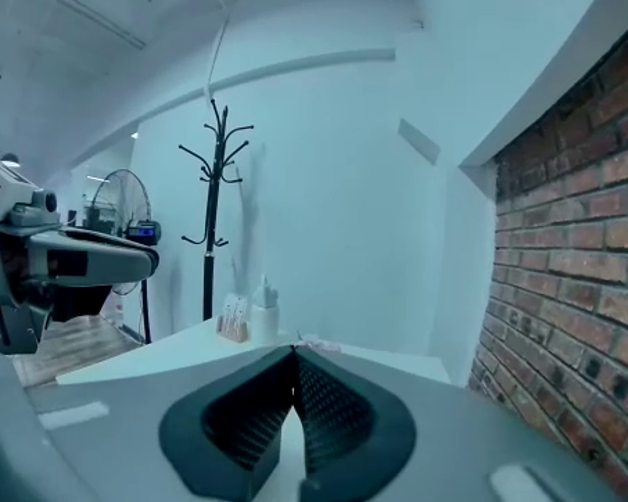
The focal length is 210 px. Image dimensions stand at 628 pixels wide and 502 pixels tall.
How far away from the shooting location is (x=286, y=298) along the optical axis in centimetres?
101.3

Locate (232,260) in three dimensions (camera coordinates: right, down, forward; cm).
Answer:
(-45.4, 5.2, 110.9)

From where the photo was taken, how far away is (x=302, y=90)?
0.955 meters

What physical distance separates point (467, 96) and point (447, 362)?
0.911 metres

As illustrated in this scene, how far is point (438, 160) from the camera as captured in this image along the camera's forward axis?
73.1 cm

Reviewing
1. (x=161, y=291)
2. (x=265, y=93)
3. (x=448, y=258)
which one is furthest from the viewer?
(x=161, y=291)

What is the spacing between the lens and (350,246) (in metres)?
0.917

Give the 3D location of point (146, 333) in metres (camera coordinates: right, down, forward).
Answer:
(-1.101, 0.562, 1.094)

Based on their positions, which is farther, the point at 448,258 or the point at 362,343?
the point at 362,343

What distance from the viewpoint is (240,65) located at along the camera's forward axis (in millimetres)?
1001

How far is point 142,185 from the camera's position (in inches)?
53.27

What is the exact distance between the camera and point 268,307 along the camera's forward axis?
0.552 meters

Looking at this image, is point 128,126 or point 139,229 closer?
point 139,229

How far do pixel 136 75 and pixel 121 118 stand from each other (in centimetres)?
55.0

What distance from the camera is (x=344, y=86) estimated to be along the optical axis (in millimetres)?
894

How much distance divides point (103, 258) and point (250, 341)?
53.8cm

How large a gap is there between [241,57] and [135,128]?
141.5cm

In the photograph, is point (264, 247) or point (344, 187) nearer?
point (344, 187)

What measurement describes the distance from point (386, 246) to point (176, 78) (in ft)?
6.559

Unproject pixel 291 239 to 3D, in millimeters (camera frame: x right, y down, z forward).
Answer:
(-106, -57, 1000)

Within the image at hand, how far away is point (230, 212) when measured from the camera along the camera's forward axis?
43.48 inches

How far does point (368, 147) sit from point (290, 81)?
2.015ft

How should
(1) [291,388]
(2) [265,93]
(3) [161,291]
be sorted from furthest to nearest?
(3) [161,291] > (2) [265,93] > (1) [291,388]
